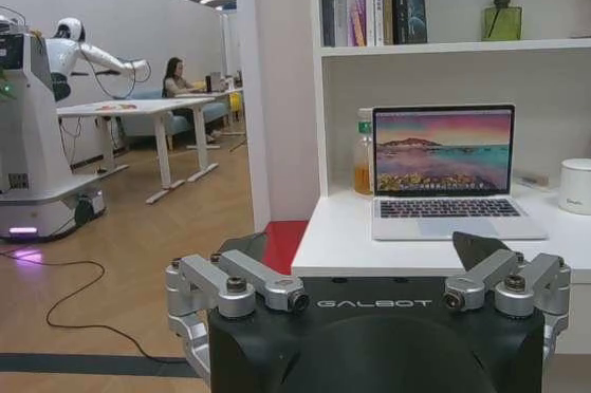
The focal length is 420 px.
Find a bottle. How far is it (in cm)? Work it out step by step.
Location: (503, 17)
Edge pixels: (483, 18), (520, 18)
Apparent size = 520 - 483 = 37 px
Physical size ~ 1.5 cm
Depth = focal length * physical size / apparent size = 420 * 1.5 / 37 = 17.0 cm
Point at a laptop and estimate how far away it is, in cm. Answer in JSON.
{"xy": [442, 157], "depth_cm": 16.4}
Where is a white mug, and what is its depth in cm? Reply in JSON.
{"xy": [586, 179], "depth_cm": 14.2}
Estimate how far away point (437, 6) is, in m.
0.19
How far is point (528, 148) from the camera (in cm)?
19.6
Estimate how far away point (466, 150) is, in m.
0.16
